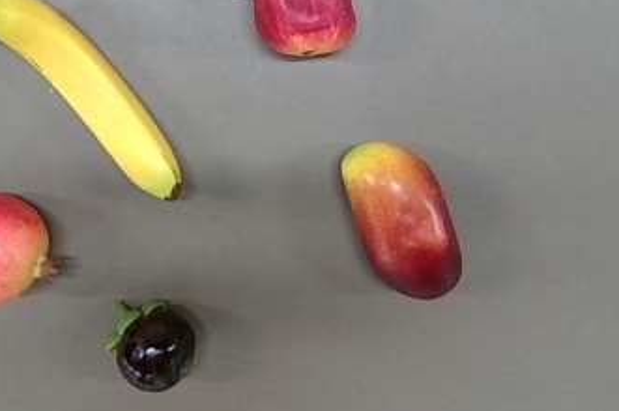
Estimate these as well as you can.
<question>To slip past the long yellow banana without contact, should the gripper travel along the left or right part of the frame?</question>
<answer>right</answer>
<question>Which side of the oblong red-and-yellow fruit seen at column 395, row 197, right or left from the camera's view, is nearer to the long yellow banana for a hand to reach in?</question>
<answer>left</answer>
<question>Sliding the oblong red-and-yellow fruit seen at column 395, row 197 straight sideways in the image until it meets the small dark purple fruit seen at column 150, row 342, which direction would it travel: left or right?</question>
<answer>left</answer>
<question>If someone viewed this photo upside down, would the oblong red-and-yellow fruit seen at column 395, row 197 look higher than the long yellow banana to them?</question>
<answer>yes</answer>
